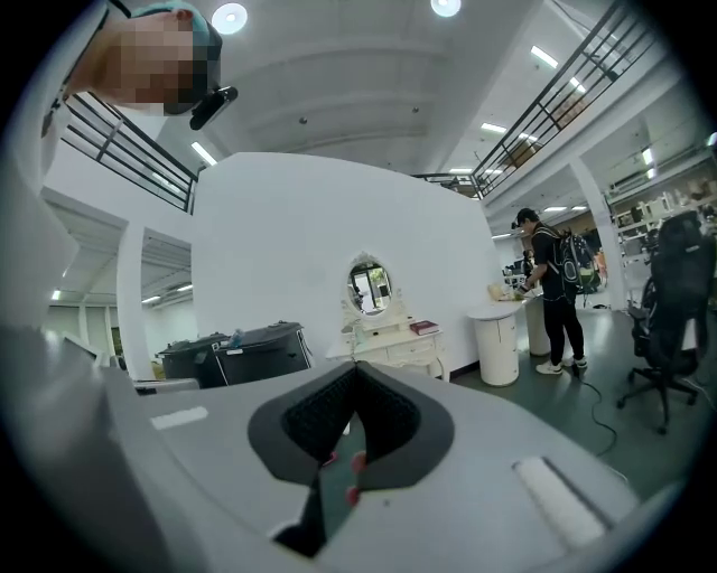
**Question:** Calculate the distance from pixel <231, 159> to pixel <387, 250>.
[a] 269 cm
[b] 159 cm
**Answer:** a

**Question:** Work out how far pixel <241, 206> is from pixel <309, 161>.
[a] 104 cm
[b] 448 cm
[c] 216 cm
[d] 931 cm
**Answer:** a

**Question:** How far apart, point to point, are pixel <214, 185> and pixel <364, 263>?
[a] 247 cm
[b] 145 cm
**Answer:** a

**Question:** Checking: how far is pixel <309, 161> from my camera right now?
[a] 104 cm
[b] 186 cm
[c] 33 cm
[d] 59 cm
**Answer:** b

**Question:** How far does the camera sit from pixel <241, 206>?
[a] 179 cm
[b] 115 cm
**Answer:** a

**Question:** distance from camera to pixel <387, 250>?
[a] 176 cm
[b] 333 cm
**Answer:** a

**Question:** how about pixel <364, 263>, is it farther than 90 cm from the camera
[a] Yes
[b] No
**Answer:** a

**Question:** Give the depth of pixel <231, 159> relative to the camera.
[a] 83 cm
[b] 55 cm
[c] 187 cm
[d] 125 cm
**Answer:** c

